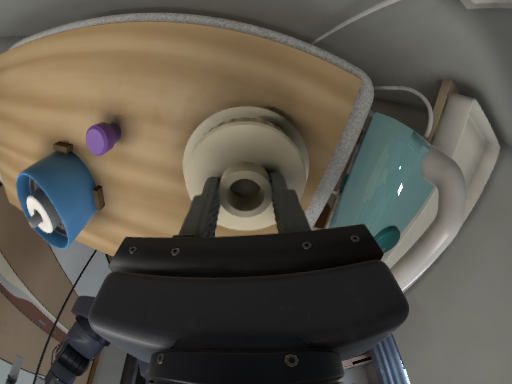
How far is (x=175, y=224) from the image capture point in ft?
0.777

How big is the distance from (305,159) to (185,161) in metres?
0.116

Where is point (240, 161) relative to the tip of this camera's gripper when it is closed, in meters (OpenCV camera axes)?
(-0.003, -0.019, -0.008)

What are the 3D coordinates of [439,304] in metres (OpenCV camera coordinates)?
(0.402, 0.247, 0.245)

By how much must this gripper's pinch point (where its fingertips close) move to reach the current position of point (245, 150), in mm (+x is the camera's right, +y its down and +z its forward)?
(1, -27, -12)

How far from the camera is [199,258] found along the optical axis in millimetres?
67

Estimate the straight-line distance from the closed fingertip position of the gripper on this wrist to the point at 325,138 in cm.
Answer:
9.7

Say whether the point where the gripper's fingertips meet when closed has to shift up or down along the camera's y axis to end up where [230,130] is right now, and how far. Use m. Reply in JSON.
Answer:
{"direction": "up", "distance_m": 0.041}

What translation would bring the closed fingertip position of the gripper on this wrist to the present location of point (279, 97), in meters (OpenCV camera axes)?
(0.031, -0.081, 0.003)

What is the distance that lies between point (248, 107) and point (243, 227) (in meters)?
0.112

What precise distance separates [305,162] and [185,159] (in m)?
0.116

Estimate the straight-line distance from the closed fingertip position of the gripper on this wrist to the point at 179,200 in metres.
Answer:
0.099

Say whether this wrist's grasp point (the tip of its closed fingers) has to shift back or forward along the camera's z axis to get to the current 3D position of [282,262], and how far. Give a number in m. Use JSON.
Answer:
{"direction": "back", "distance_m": 0.099}

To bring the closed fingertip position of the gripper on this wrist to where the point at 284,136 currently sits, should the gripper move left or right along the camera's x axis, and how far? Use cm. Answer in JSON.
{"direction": "right", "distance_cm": 3.1}

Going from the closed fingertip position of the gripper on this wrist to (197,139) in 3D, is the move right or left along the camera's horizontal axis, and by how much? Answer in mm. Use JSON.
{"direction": "left", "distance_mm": 44}

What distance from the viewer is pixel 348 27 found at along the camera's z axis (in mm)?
207

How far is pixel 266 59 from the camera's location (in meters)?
0.148

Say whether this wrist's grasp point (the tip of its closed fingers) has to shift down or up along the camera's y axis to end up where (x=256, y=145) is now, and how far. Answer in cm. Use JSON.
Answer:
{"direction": "up", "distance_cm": 3.0}

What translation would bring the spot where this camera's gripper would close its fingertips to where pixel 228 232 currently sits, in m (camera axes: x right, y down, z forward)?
(-0.026, 0.057, 0.082)

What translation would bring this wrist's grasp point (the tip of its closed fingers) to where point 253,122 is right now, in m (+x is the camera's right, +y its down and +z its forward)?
(0.007, -0.047, -0.021)
